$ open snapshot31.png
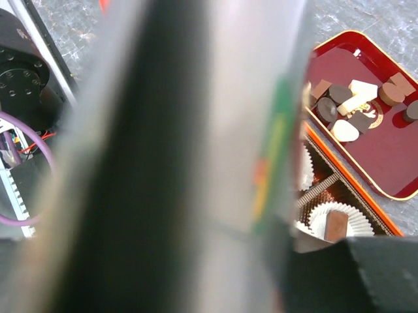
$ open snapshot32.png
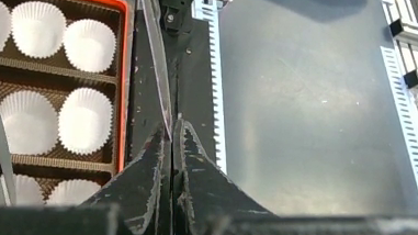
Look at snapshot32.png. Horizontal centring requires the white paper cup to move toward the right.
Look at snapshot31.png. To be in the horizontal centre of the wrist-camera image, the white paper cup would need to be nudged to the left.
